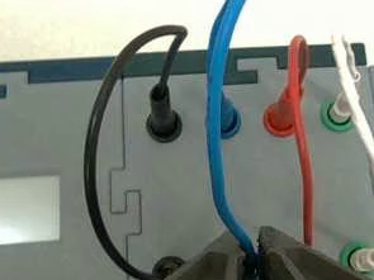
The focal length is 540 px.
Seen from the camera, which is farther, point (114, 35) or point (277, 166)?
point (114, 35)

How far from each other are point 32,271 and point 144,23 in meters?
0.173

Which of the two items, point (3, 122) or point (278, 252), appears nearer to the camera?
point (278, 252)

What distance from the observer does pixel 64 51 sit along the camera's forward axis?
12.51 inches

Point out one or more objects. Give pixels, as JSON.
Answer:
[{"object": "grey wire panel", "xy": [187, 185]}, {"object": "black plug", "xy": [168, 266]}, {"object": "blue wire", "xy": [217, 53]}]

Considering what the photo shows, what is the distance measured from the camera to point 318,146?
20.8 cm

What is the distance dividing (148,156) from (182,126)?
17mm

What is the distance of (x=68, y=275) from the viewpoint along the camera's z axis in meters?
0.198

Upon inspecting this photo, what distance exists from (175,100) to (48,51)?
13.3cm

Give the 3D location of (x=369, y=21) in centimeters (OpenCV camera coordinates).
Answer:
(11.0, -7.2, 31.9)

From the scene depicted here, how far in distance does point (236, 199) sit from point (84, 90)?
0.074m

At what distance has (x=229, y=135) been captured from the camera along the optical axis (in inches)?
8.17

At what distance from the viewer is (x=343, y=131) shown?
0.209 m

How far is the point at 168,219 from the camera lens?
7.94 inches

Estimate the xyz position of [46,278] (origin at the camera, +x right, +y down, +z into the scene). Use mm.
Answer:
(-51, 50, 198)

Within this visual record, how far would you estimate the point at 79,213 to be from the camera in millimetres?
204

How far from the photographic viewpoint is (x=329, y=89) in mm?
214

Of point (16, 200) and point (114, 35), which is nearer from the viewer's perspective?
point (16, 200)
